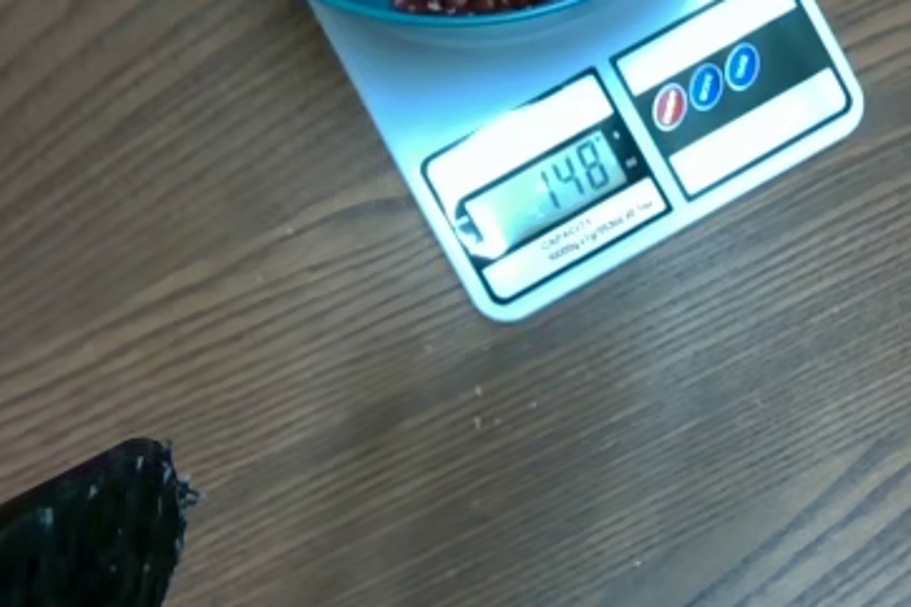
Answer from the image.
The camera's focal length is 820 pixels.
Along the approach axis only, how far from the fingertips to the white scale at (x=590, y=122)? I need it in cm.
18.9 centimeters
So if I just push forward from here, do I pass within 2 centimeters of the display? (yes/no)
no
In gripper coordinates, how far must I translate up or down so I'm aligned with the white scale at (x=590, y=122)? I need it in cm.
down: 2.7 centimeters
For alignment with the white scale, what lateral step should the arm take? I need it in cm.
right: 0.4 centimeters
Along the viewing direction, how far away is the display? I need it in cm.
27.7 centimeters
